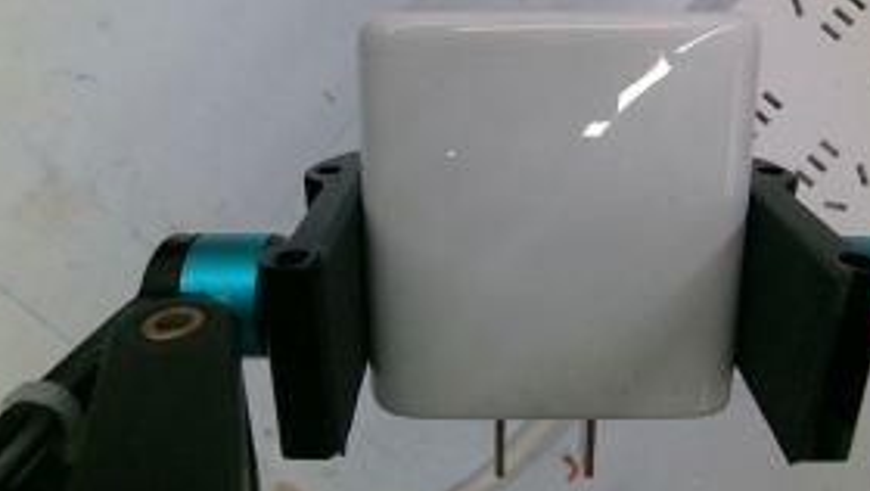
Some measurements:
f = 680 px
Quick check: width of the white rounded USB charger block? Answer in a sentence.
It's about 4.9 cm across.

From this vantage point, how far off is the white rounded USB charger block? Answer in a sentence.
It's roughly 8.3 cm from the lens.

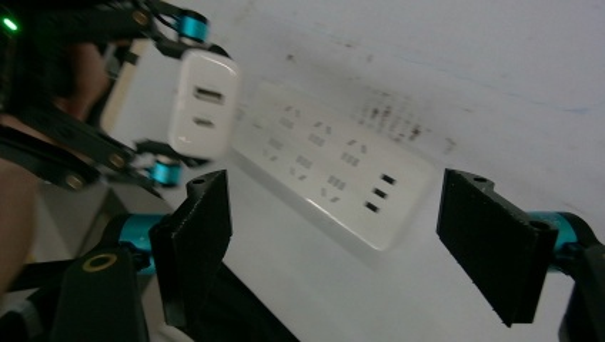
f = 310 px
Quick check: width of the small white plug-in charger? Answer in a sentence.
It's about 2.5 cm across.

From this vantage point, how far off is the small white plug-in charger? Answer in a sentence.
It's roughly 13.8 cm from the lens.

